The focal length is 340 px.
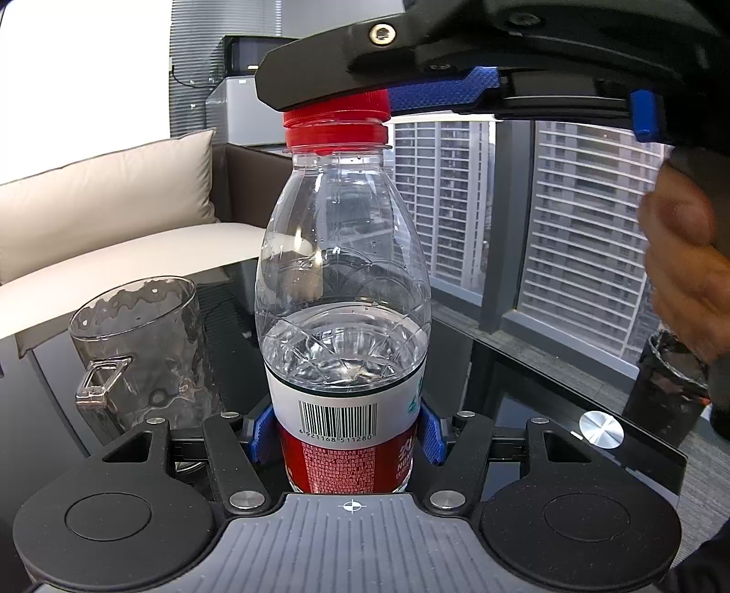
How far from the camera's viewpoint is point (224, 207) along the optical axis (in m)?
1.241

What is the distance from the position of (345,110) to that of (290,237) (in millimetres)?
40

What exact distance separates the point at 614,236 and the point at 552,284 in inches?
11.74

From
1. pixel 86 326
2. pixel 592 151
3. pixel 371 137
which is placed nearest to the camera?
pixel 371 137

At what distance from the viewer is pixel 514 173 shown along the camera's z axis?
3.239 ft

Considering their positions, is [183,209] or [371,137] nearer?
[371,137]

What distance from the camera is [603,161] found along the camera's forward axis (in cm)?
75.9

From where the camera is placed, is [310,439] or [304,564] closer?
[304,564]

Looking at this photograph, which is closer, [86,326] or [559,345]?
[86,326]

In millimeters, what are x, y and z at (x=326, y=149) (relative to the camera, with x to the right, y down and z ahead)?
(-8, -45, 89)

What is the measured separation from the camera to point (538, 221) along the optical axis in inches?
40.34

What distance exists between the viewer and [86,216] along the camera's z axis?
0.858 metres

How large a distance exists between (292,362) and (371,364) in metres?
0.024

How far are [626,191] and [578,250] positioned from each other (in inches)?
10.44

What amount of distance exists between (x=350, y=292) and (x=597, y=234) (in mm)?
1094

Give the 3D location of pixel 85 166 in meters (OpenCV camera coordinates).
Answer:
(-0.922, -0.493, 0.819)

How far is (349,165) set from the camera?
93 millimetres

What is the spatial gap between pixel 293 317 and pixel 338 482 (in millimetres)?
64

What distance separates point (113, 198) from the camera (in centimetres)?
89.9

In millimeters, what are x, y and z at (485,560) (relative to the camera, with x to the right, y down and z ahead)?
(24, 45, 46)

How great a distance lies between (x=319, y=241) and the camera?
95 millimetres

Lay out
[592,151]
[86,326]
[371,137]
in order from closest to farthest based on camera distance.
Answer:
1. [371,137]
2. [86,326]
3. [592,151]

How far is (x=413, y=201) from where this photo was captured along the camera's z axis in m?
1.420
